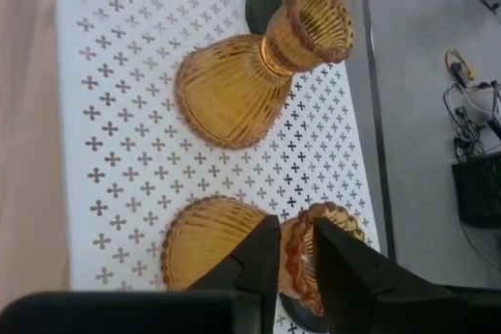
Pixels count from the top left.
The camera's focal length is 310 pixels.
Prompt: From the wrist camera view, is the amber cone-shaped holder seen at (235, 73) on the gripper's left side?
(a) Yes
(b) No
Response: (a) Yes

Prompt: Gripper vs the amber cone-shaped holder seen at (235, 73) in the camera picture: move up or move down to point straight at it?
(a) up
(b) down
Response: (a) up

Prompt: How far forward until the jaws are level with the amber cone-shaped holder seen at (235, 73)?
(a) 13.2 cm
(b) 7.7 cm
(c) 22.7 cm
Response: (b) 7.7 cm

